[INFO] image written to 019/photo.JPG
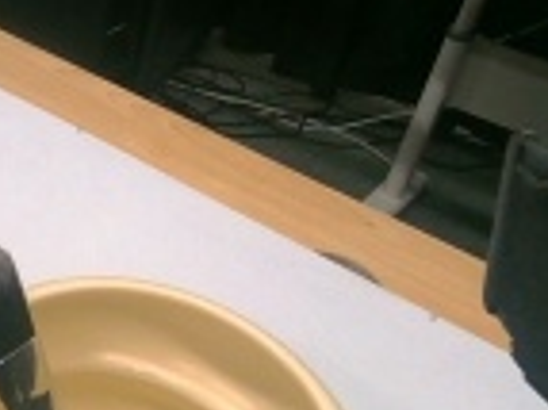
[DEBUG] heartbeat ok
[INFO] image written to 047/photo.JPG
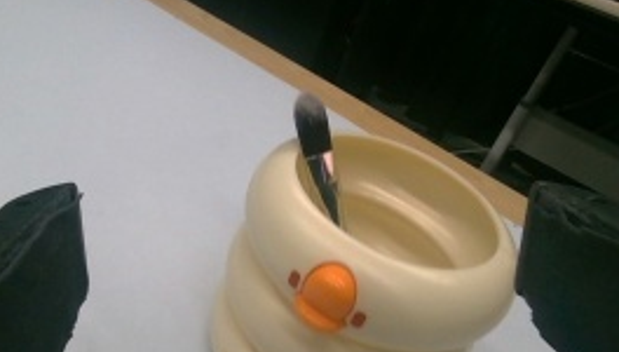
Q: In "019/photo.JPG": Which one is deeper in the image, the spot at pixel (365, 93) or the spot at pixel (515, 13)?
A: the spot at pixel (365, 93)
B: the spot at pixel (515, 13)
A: A: the spot at pixel (365, 93)
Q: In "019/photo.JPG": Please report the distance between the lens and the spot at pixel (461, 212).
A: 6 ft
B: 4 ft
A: A: 6 ft
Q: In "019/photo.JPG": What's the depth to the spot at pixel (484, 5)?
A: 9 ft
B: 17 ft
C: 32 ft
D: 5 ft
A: D: 5 ft
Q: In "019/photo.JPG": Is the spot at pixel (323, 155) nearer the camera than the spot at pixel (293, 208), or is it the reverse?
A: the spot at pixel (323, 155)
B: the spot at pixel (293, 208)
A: B: the spot at pixel (293, 208)
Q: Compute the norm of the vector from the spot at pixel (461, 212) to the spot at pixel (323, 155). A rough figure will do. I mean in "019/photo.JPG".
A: 1 ft
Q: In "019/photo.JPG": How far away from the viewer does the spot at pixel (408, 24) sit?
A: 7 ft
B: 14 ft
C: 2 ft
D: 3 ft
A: A: 7 ft
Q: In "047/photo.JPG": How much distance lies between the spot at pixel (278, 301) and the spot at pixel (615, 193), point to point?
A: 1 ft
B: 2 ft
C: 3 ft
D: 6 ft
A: D: 6 ft
